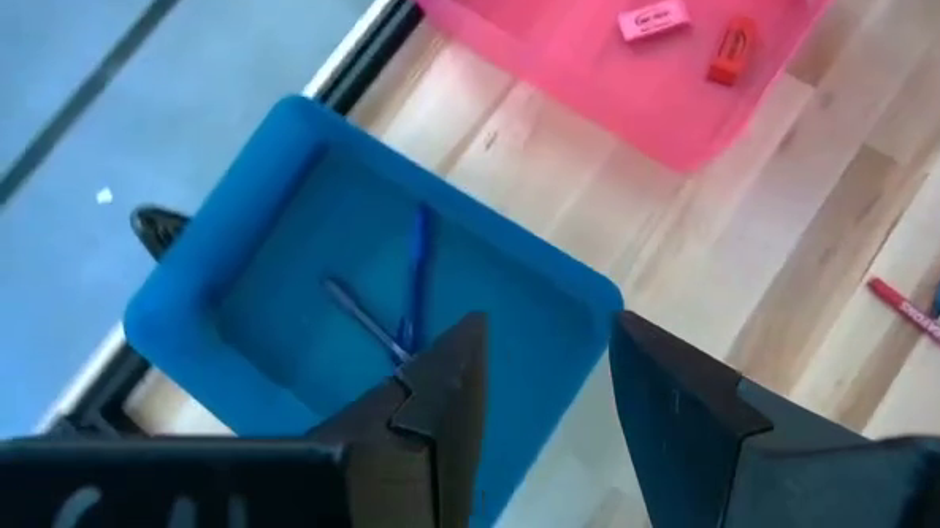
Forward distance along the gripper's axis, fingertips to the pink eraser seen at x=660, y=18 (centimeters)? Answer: 31.0 centimeters.
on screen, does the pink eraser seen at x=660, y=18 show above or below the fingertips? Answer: Above.
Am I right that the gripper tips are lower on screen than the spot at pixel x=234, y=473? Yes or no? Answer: No.
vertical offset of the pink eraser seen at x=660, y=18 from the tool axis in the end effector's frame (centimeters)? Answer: Up: 8.5 centimeters.
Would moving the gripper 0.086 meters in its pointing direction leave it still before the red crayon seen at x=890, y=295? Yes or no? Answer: Yes.
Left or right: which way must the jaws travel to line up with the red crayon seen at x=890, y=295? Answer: Right.
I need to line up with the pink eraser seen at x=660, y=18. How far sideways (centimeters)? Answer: Right: 9.7 centimeters.
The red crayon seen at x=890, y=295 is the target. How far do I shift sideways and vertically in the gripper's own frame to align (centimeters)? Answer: Right: 22.5 centimeters and down: 8.1 centimeters.
